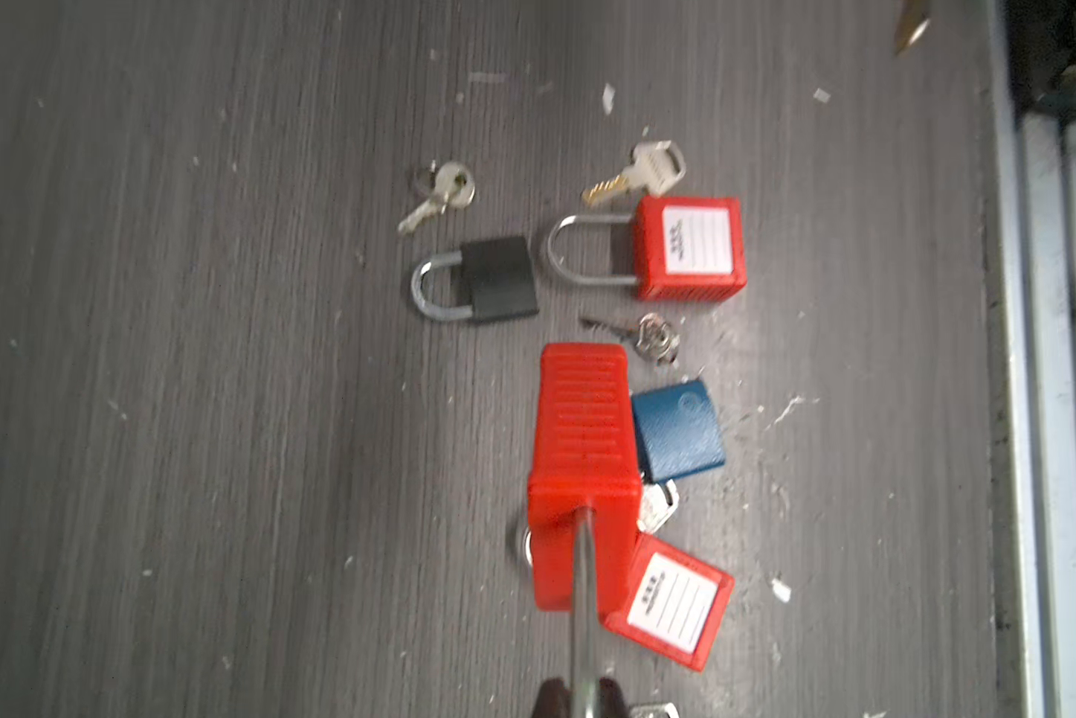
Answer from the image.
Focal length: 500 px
<question>To move the red lock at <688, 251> onto the spot of the black padlock at <495, 264> by the shortest path, which way does it go in the image, right or left?</question>
<answer>left</answer>
<question>Seen by the camera, which item is not farther left, the black padlock at <495, 264> or the blue padlock at <674, 413>?</question>
<answer>the blue padlock</answer>
<question>Suppose the image is a map with north at the bottom. Is the blue padlock at <674, 413> north of the red lock?</question>
<answer>yes</answer>
